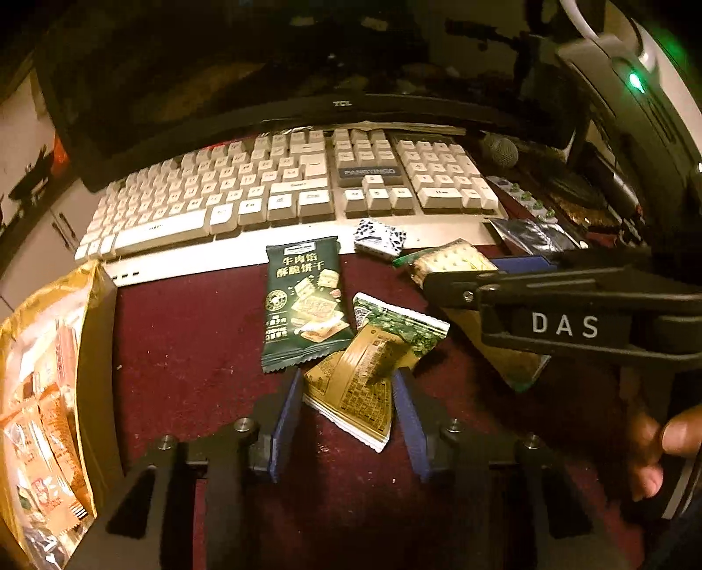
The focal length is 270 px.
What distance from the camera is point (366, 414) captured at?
0.113 metres

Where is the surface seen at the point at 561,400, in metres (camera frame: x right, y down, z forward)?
(0.126, 0.058, 0.113)

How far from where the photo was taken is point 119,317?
16.0cm

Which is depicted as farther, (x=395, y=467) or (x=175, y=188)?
(x=175, y=188)

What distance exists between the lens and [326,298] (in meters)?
0.151

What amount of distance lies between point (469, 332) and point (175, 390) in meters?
0.170

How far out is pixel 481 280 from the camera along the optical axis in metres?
0.100

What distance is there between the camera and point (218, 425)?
4.64 inches

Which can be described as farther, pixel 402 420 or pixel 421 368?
pixel 421 368

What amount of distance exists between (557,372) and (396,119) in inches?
11.58

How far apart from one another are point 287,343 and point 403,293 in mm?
77

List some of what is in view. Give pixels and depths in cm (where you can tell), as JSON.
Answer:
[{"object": "keyboard", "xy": [285, 193], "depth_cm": 19.6}, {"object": "dark green biscuit packet", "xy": [303, 307], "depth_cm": 15.0}, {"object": "gold-lined box", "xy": [94, 333]}, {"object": "dark red mat", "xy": [184, 351], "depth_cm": 14.4}, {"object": "gold-and-green snack packet", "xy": [364, 382], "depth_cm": 11.2}]

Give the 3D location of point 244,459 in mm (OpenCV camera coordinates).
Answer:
(-29, 45, 64)

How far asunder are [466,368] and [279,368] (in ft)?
0.328

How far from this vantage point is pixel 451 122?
0.263 meters

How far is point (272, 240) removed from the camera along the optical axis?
0.194 m

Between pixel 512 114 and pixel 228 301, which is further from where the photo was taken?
pixel 512 114

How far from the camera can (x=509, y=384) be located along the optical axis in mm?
116
